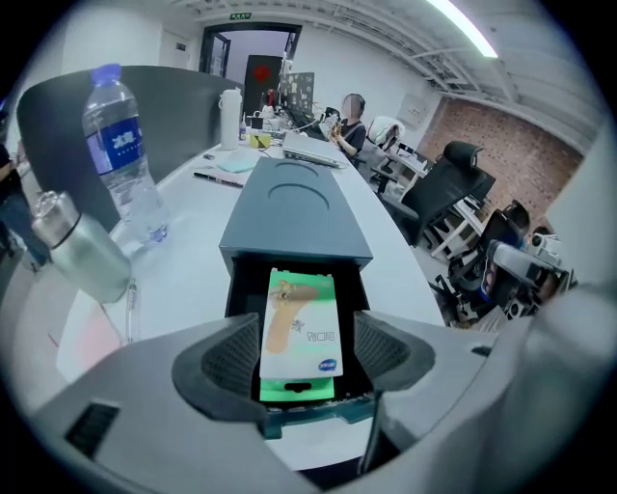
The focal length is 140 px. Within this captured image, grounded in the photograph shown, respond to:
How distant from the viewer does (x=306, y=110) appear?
2.354 feet

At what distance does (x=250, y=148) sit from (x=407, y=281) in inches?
25.19

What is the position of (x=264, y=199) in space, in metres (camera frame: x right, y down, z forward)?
(-0.053, -0.055, 0.163)

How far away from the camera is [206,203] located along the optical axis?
0.23m

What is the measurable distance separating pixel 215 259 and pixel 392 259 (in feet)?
0.98

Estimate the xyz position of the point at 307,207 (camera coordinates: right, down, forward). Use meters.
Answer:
(-0.003, -0.046, 0.173)

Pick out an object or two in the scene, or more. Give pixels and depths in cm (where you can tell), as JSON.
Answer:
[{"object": "clear water bottle", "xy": [120, 153]}, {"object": "small metal flask", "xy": [82, 255]}, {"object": "white table", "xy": [193, 280], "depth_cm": 14.6}, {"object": "tall white cup", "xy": [228, 117]}, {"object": "dark pen", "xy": [214, 178], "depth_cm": 28.3}, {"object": "open box", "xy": [294, 207], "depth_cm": 16.7}]

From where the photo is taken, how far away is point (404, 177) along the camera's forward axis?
9.126ft

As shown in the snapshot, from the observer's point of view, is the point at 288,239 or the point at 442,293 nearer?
the point at 288,239

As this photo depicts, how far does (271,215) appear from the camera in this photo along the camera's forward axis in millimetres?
148

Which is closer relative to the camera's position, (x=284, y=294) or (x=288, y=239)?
(x=284, y=294)

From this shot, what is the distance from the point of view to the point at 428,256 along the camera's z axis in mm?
1677

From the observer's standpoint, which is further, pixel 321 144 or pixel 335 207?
pixel 321 144

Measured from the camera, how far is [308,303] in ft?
0.34

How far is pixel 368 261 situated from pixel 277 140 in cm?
73.8

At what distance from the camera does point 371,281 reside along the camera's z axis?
0.21 meters

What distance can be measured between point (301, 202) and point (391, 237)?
239mm

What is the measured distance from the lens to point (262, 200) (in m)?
0.16
